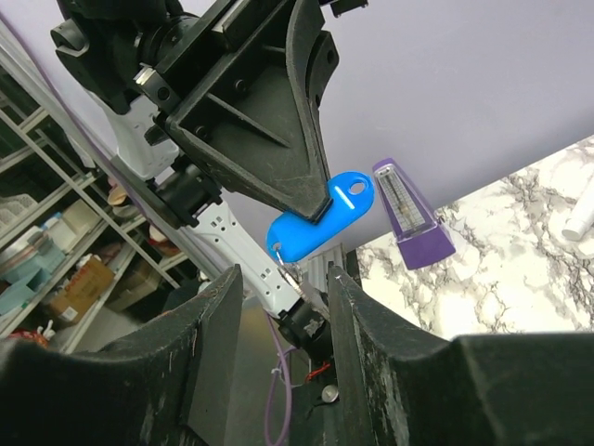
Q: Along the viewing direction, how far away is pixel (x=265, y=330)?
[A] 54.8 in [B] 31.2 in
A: [B]
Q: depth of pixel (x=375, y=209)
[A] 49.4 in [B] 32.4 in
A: [B]
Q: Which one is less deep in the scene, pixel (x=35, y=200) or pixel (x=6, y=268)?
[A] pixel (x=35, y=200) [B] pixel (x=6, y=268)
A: [B]
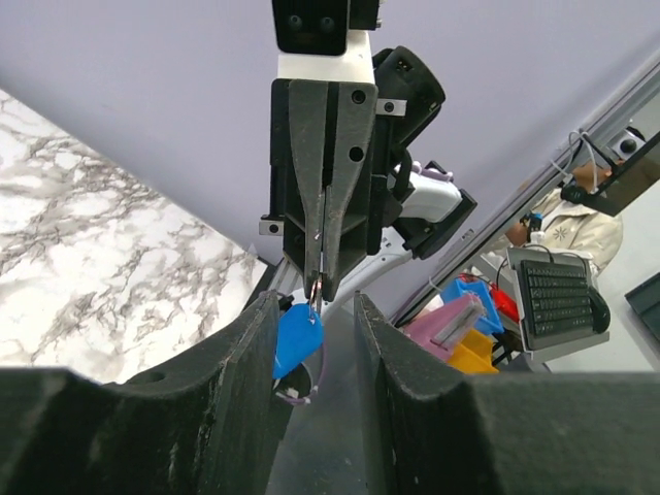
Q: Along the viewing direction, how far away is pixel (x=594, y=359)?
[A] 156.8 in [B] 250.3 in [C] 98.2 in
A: [C]
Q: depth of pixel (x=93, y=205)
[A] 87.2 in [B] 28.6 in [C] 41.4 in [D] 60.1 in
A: [B]
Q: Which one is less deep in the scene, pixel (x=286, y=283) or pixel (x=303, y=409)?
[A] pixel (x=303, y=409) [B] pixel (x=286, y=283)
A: [A]
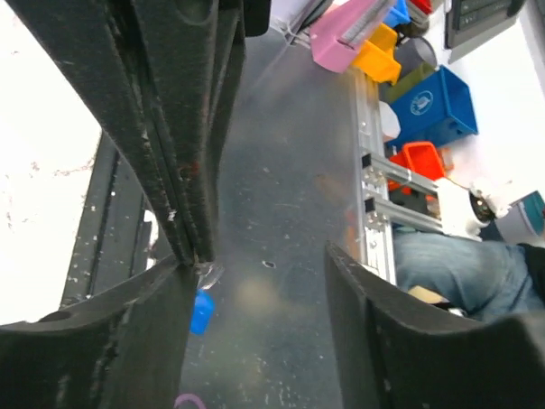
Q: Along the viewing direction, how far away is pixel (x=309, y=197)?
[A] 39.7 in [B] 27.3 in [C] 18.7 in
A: [B]
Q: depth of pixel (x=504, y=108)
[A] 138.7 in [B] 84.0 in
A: [B]
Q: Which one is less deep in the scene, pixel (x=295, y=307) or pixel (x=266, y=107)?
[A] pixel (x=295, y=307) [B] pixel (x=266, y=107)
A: [A]
